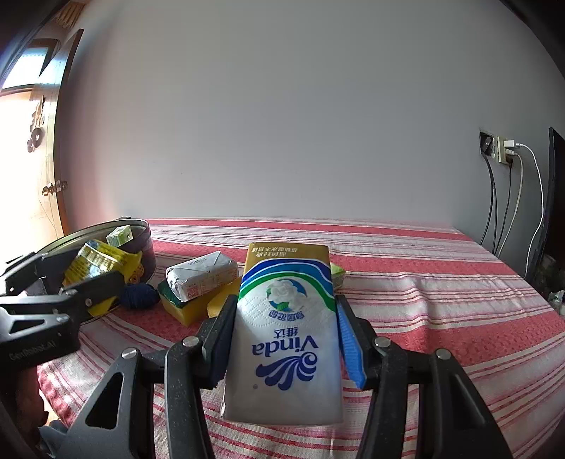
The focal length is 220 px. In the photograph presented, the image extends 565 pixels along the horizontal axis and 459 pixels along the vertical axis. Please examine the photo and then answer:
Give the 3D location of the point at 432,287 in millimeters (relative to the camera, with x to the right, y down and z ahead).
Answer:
(186, 57, 226)

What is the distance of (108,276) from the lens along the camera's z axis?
0.107 meters

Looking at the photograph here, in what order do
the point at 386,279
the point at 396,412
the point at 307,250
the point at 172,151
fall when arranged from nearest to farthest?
the point at 396,412 → the point at 307,250 → the point at 386,279 → the point at 172,151

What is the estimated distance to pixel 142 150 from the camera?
0.552m

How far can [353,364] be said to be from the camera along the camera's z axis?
72 millimetres

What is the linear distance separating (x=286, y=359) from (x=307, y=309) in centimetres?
2.8

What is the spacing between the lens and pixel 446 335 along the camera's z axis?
0.491 feet

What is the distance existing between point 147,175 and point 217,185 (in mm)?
276

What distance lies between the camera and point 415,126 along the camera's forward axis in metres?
0.415

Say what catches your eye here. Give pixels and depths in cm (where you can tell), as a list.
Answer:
- yellow packet (96, 261)
- silver wrapped packet (201, 278): 18.0 cm
- tin (144, 243): 25.3 cm
- dark blue yarn ball (140, 296): 18.6 cm

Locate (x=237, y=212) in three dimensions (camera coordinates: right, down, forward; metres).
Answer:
(-0.129, -0.084, 0.577)

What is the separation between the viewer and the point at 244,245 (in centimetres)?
38.1

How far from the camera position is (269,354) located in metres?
0.084

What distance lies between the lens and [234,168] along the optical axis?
534mm

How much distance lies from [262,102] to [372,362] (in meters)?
0.563

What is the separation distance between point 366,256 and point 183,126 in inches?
22.74

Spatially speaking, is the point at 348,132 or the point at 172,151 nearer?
the point at 348,132

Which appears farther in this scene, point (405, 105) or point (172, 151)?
point (172, 151)
